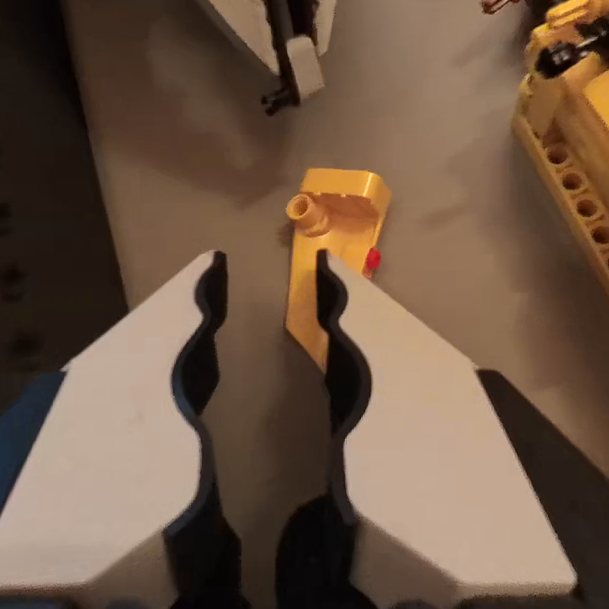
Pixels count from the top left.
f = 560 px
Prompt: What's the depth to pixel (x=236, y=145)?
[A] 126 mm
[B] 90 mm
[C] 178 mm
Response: C

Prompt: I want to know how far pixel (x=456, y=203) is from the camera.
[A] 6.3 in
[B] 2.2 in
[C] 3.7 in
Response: A

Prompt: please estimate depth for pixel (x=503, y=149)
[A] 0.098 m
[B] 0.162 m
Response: B

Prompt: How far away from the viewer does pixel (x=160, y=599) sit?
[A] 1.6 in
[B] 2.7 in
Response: B

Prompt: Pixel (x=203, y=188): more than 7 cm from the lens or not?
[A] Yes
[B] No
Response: A

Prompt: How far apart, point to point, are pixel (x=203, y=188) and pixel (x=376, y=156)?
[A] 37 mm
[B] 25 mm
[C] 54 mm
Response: C

